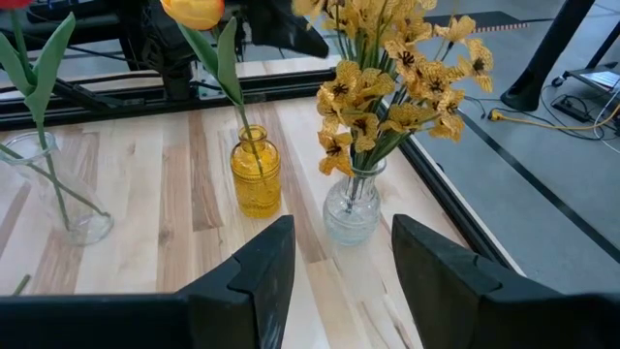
Scanning the photo from right to left, which object comes up first: the green leaf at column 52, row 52 or the amber vase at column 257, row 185?
the amber vase
Suppose a depth sensor's output is colored so far things are bright and near things are dark. Which of the green leaf or the amber vase shows up brighter?
the amber vase
Turned a quarter turn counterclockwise, would the green leaf sit above the amber vase in the picture?
no
A gripper starting at the camera moves straight at a fixed speed. Which of the amber vase or the green leaf takes less time to reach?
the green leaf
